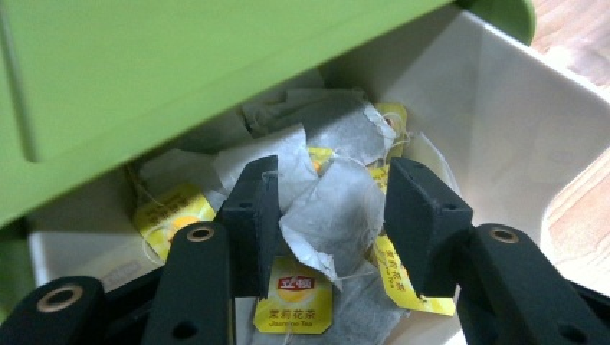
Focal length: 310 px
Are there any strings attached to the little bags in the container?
Yes, thin white strings can be seen on some of the bags.
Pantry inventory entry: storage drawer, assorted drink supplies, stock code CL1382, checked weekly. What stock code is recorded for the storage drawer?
The recorded stock code is CL1382.
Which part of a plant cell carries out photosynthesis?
The chloroplast.
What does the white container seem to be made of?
Plastic, it seems.
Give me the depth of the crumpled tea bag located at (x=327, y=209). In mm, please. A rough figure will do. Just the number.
114
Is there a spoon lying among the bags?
No, no spoon there.
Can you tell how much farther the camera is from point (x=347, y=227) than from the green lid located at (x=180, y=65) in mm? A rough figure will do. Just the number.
33
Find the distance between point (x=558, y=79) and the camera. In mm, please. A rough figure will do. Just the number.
84
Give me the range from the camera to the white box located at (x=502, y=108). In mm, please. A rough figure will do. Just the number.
102
